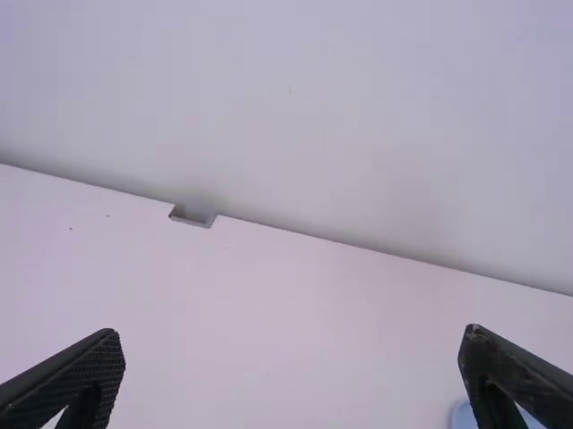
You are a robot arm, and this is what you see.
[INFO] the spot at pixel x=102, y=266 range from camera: 43.0 cm
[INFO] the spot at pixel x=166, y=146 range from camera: 48.3 cm
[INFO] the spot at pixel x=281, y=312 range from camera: 41.2 cm
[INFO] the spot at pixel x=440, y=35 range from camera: 32.5 cm
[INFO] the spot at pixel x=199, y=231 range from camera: 49.2 cm
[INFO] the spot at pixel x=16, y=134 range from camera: 53.2 cm
